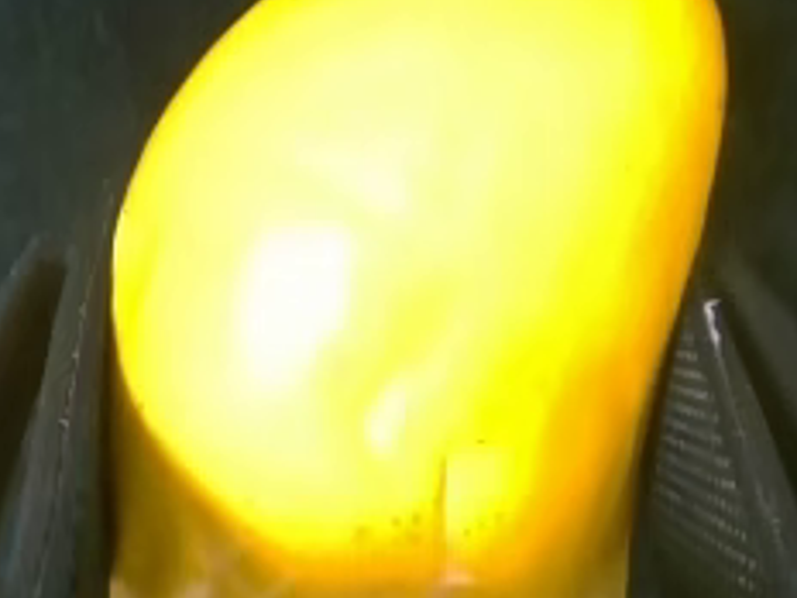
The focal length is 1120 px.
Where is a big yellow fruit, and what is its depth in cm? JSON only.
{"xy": [407, 242], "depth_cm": 9.7}
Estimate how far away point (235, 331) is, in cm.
10.1
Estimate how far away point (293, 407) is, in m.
0.099
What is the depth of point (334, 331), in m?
0.098
